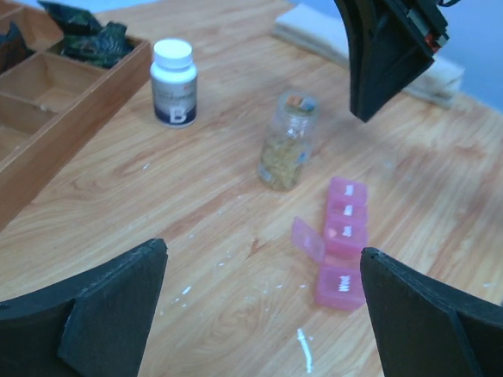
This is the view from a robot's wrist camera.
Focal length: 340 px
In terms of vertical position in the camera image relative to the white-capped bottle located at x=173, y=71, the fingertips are further down.
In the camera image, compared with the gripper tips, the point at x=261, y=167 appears higher.
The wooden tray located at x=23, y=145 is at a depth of 28.5 centimeters.
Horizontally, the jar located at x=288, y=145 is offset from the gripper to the right.
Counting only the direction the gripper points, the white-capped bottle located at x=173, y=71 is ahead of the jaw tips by 25.4 centimeters.
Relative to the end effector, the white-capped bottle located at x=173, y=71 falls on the left.
